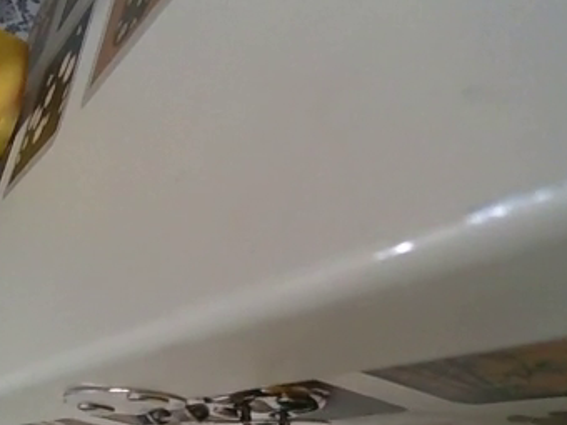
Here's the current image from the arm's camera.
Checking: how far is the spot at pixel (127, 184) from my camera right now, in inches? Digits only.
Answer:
3.1
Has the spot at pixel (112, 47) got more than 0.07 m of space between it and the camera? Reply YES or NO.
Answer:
YES
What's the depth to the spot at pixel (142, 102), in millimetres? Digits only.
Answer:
85
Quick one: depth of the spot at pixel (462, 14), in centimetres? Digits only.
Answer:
4.1
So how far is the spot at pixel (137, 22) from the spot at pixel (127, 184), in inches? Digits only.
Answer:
1.3
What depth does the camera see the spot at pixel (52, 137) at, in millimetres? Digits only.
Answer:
123
